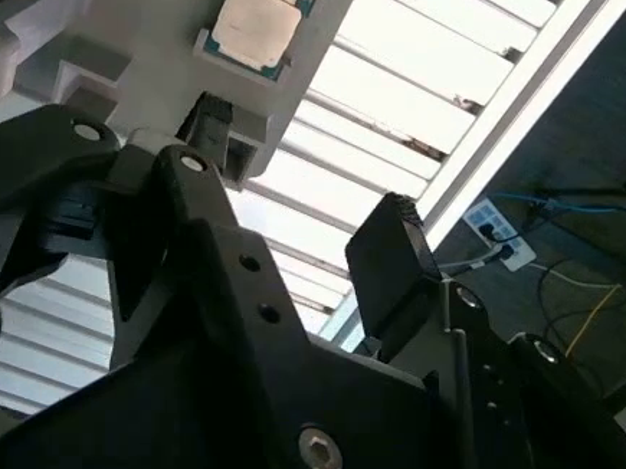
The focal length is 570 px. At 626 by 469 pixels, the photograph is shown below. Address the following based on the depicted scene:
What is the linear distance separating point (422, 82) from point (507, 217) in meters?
1.09

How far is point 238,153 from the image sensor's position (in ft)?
1.23

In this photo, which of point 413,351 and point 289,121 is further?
point 289,121

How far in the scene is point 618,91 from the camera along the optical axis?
122.2 cm

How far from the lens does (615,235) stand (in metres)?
1.40

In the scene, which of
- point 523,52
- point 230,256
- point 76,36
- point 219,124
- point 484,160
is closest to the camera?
point 230,256

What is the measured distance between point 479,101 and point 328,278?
17.5 cm

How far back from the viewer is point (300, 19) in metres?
0.32

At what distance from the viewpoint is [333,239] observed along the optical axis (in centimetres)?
43.4

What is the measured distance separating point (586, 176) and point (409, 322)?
1353 millimetres

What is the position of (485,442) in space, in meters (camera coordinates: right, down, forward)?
(0.024, 0.029, 0.083)

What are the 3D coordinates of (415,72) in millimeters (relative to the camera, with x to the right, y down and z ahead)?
(64, -102, 360)

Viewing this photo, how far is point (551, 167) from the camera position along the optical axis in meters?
1.32

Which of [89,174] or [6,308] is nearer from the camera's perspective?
[89,174]

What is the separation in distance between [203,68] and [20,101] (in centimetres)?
12.8

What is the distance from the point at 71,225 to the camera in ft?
0.34

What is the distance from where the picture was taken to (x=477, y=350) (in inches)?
4.05

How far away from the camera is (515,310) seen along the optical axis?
158.3 cm

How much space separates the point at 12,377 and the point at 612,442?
1.758 feet

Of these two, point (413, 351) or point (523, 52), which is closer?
point (413, 351)

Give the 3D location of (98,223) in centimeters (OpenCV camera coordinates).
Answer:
(-4.1, -0.2, 10.6)

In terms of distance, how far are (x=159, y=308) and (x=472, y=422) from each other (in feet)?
0.17

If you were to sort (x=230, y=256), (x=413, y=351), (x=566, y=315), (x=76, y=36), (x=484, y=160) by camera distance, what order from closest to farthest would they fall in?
(x=230, y=256)
(x=413, y=351)
(x=76, y=36)
(x=484, y=160)
(x=566, y=315)
